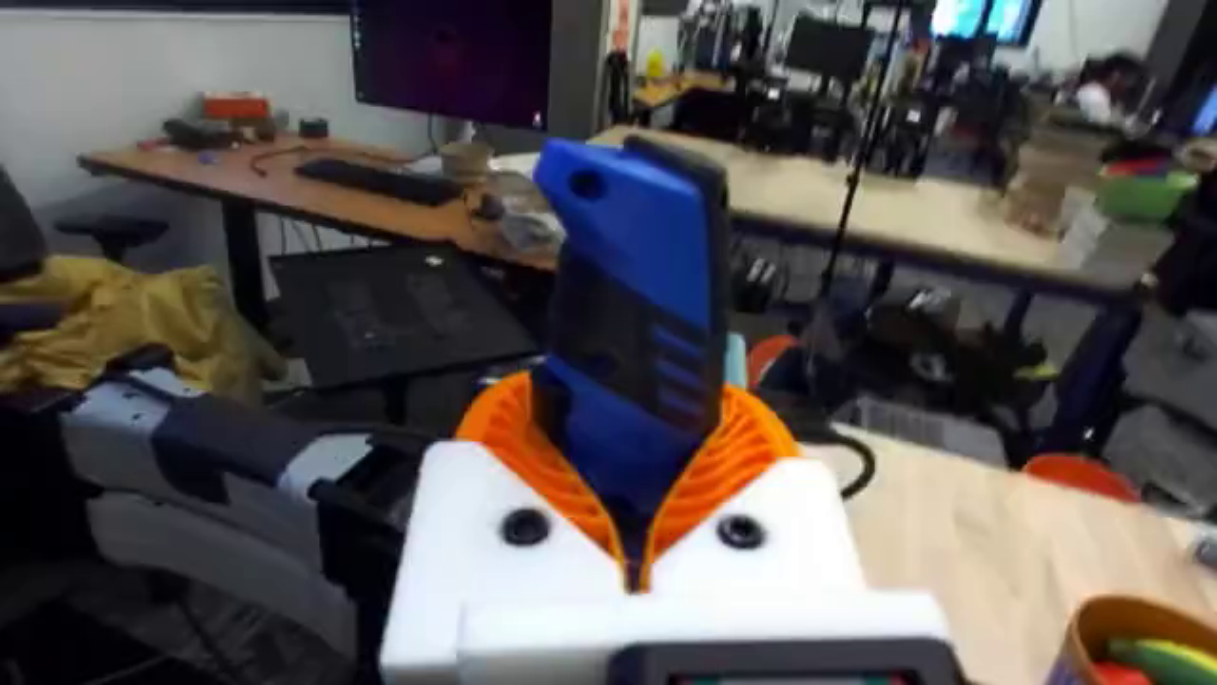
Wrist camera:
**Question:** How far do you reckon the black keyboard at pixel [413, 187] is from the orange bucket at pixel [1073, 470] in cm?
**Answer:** My estimate is 150.6 cm.

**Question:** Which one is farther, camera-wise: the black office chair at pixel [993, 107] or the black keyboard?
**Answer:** The black office chair, by depth.

